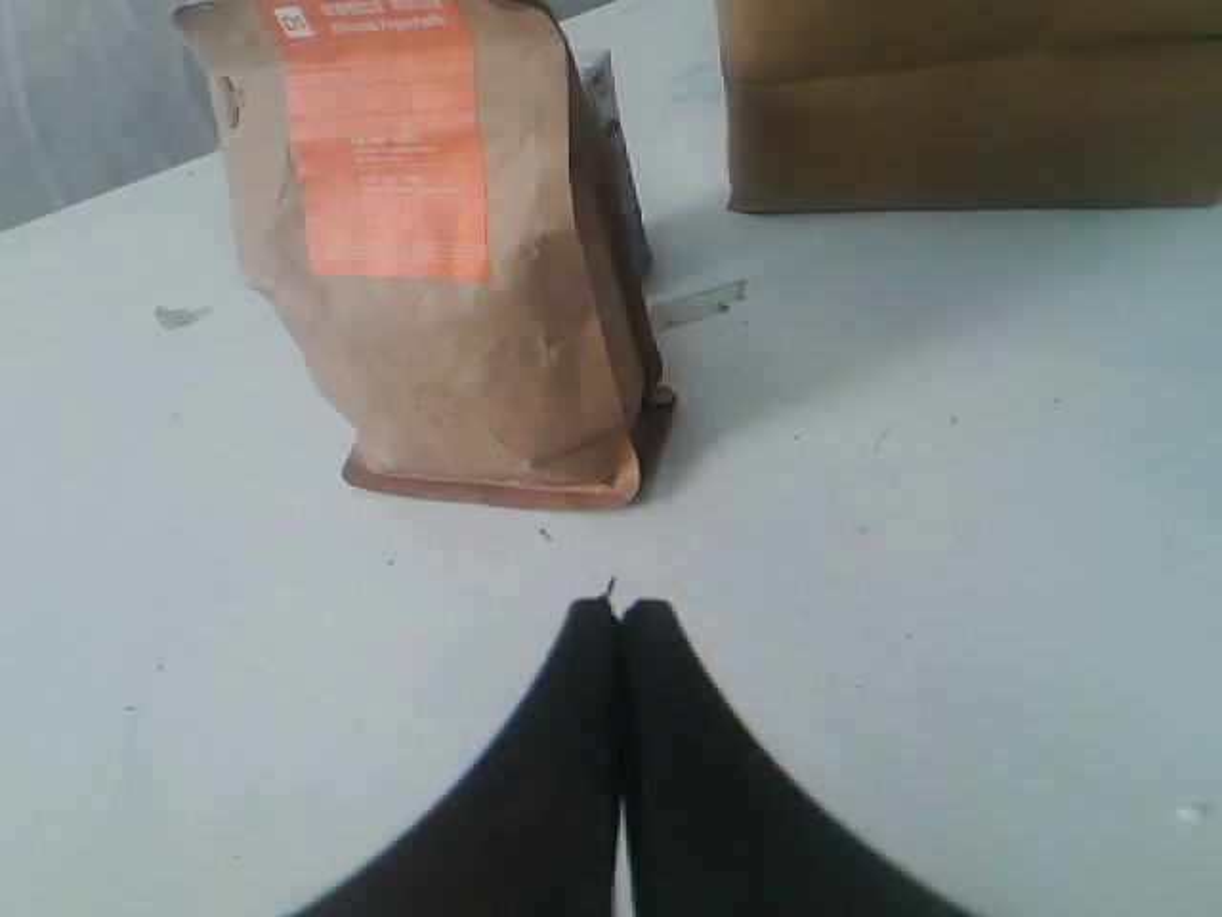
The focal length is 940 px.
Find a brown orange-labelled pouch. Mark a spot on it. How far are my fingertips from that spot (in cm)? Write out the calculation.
Where the fingertips would meet: pixel (621, 666), depth ~ 12.0 cm
Brown orange-labelled pouch: pixel (430, 228), depth ~ 27.6 cm
Ahead = object depth - fingertip depth = 27.6 - 12.0 = 15.6 cm
Right of the fingertips ~ -5.4 cm
Down from the fingertips ~ -8.7 cm
Total distance = sqrt(ahead**2 + right**2 + down**2) = sqrt(15.6**2 + (-5.4)**2 + (-8.7)**2) = 18.7 cm
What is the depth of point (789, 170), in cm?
41.1
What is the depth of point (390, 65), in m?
0.26
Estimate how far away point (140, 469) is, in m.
0.40
